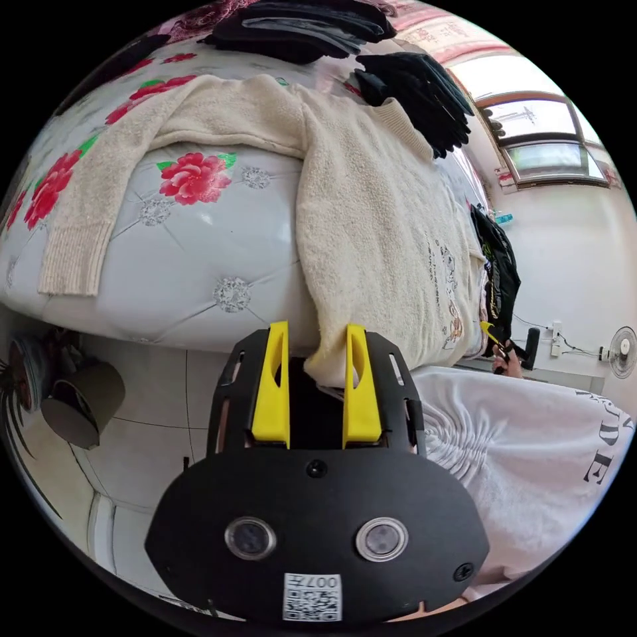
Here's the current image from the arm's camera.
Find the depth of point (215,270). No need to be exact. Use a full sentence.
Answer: Point (215,270) lies at roughly 17 centimetres from the camera.
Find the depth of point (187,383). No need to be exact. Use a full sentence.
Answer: Point (187,383) lies at roughly 79 centimetres from the camera.
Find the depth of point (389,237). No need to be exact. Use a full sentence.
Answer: Point (389,237) lies at roughly 29 centimetres from the camera.
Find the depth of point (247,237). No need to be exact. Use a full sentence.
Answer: Point (247,237) lies at roughly 18 centimetres from the camera.
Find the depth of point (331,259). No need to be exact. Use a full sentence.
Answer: Point (331,259) lies at roughly 23 centimetres from the camera.
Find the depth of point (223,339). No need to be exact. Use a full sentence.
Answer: Point (223,339) lies at roughly 19 centimetres from the camera.
